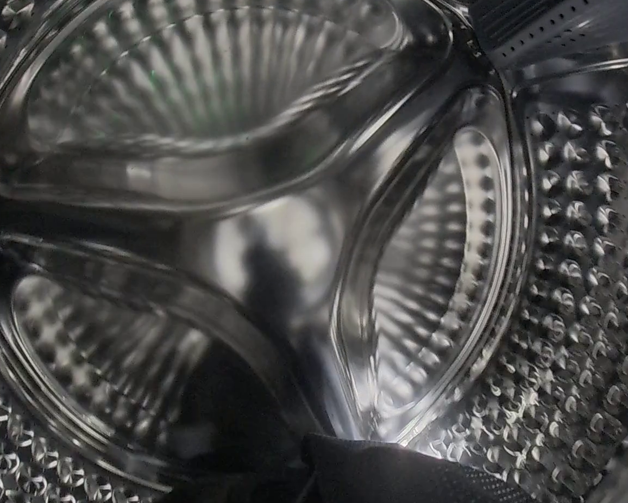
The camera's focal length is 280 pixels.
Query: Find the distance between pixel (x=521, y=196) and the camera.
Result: 9.5 inches.
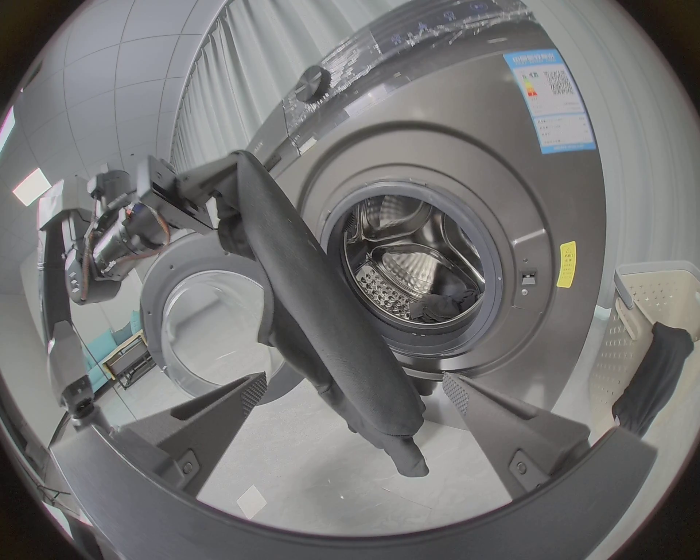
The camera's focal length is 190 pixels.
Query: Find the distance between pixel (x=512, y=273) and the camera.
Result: 7.4 inches.
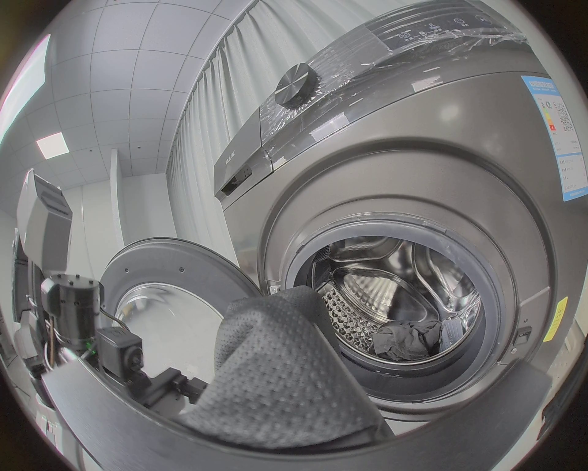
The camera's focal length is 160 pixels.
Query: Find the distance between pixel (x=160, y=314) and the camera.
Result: 9.4 inches.
